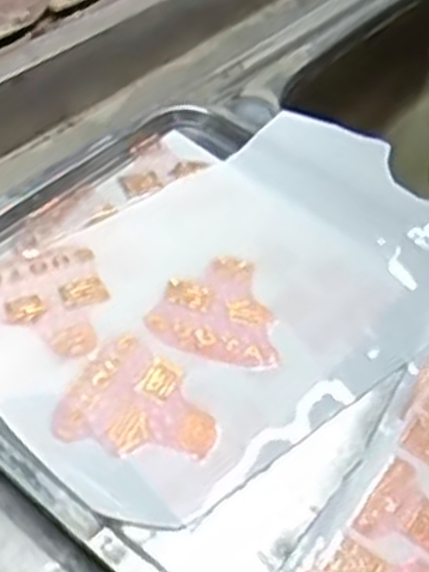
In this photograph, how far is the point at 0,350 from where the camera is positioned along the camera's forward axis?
476 mm

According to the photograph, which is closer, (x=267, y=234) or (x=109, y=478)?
(x=109, y=478)

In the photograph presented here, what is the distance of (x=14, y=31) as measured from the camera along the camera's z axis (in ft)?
2.088

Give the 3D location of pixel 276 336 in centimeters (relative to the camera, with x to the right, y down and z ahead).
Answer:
(3.3, 2.6, 51.2)

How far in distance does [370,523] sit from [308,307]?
0.126 m

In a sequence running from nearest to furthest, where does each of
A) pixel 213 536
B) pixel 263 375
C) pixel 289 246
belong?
pixel 213 536 < pixel 263 375 < pixel 289 246

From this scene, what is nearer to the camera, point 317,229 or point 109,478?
point 109,478

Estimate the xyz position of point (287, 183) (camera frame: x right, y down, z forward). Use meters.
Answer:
(0.046, -0.065, 0.594)

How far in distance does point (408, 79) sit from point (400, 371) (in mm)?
575

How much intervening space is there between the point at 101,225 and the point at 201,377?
119 millimetres

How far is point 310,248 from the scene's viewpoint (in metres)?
0.558

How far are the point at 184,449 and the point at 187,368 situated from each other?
48 millimetres

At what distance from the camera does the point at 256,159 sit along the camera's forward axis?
1.976 feet

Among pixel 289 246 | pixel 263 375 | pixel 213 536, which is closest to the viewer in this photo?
pixel 213 536

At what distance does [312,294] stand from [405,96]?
55.3 cm

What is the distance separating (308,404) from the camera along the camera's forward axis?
490mm

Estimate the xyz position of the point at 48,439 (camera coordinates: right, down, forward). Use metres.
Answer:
(-0.078, 0.071, 0.444)

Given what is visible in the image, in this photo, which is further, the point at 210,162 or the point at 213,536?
the point at 210,162

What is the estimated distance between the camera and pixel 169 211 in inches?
22.29

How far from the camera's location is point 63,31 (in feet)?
2.125

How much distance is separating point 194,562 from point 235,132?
0.980 feet

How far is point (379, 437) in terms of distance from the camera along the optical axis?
48.0 centimetres

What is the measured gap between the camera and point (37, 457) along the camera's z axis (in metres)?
0.433
